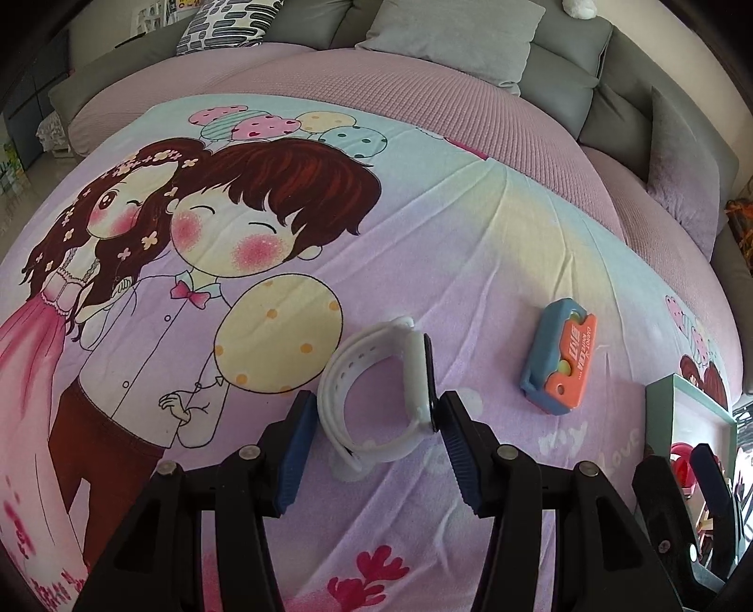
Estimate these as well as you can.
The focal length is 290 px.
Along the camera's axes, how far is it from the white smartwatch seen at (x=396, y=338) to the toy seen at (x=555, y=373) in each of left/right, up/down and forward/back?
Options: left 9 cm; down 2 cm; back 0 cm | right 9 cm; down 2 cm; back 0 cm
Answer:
right 9 cm; down 2 cm; back 0 cm
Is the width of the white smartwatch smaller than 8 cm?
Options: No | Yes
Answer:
Yes
